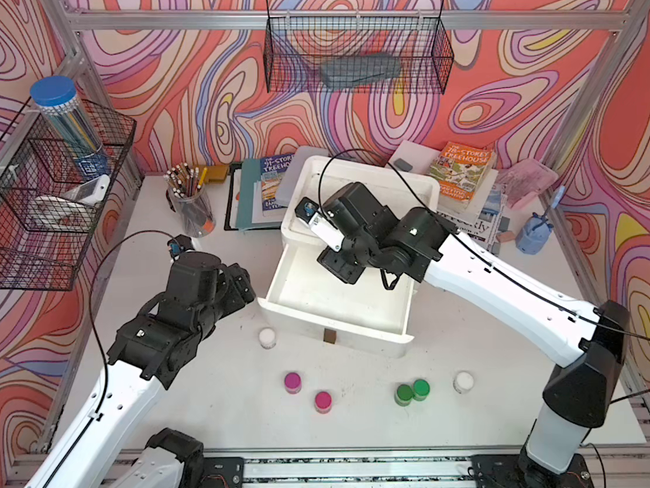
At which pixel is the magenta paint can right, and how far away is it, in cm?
(323, 401), 80.9 cm
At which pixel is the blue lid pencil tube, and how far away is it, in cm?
(56, 95), 70.2 cm
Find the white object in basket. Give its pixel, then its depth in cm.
(88, 193), 73.8 cm
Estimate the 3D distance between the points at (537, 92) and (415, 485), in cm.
93.1
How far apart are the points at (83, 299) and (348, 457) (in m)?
0.687
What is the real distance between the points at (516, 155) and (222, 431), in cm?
104.3
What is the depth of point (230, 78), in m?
1.044
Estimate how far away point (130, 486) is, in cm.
55.9
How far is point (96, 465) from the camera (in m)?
0.429
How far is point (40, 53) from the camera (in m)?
0.848
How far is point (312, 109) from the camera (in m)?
1.117
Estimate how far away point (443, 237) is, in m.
0.518
